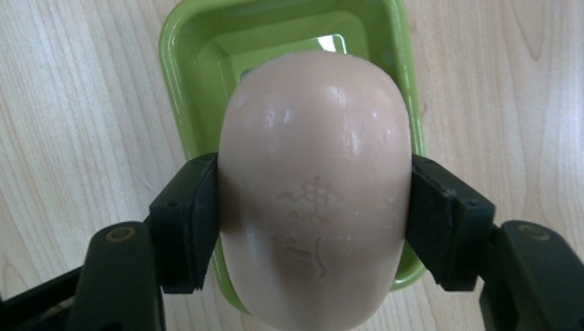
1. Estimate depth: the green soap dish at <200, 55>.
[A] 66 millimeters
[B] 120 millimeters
B
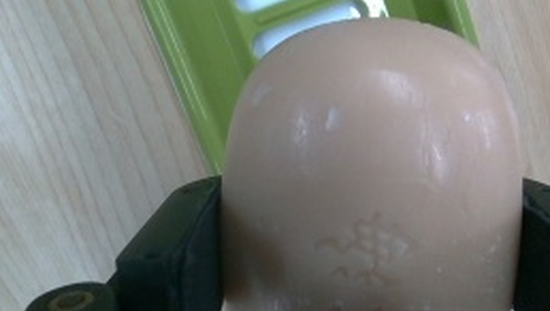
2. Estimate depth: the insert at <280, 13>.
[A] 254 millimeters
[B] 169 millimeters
B
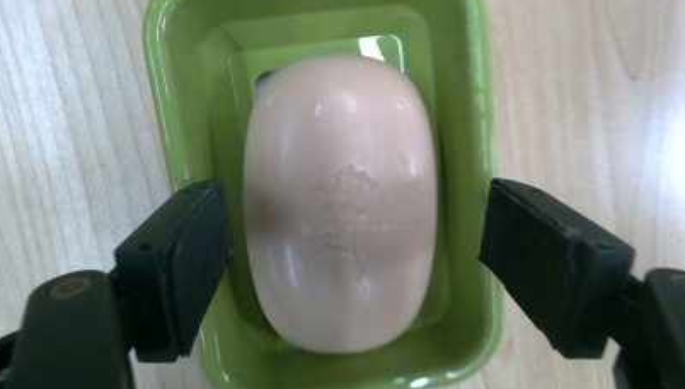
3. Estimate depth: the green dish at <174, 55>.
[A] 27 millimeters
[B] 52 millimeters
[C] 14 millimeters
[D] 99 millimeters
D
